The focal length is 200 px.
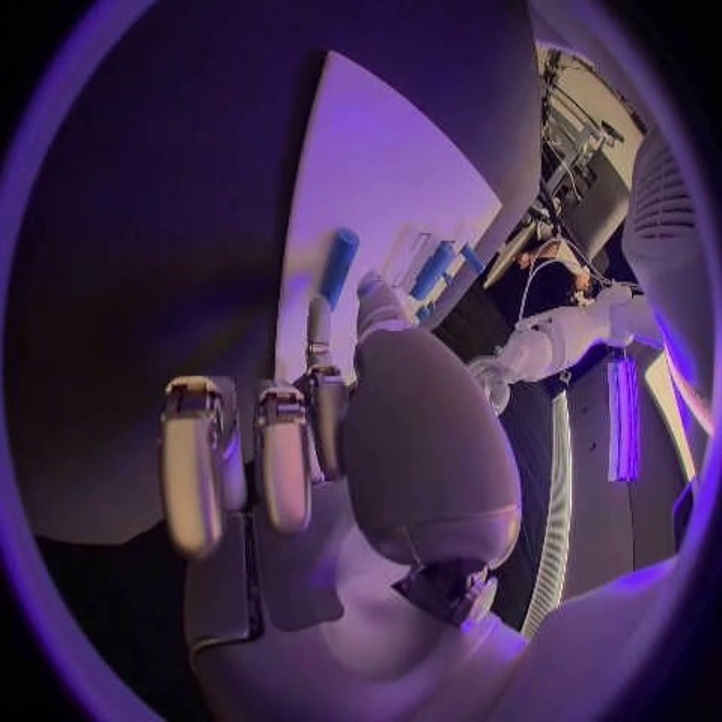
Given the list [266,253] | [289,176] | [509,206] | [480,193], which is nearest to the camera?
[289,176]

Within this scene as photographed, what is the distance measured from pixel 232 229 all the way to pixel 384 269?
0.142 m

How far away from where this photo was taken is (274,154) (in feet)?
0.213

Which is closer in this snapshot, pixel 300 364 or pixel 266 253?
pixel 266 253

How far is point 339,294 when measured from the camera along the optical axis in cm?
13.9

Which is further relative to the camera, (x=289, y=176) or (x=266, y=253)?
(x=266, y=253)

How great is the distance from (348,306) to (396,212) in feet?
0.269

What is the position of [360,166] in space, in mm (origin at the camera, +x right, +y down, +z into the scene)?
(2, -85, 91)

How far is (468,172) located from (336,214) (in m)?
0.153

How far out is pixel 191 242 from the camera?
0.066 m

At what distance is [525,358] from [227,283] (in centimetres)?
45.8

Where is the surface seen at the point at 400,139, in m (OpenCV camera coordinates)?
(0.026, -0.104, 0.090)

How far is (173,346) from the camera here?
0.297 feet

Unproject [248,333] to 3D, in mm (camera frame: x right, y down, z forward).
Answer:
(-75, -16, 131)

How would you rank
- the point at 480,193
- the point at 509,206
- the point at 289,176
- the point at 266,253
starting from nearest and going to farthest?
the point at 289,176 < the point at 266,253 < the point at 480,193 < the point at 509,206

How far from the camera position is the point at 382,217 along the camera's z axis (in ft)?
0.438

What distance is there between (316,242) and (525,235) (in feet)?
6.327

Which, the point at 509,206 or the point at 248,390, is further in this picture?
the point at 509,206

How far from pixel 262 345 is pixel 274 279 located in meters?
0.051

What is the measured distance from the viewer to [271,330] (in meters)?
0.145

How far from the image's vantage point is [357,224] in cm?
12.4

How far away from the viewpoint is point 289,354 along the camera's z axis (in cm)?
18.1

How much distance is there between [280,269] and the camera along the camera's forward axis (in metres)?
0.113
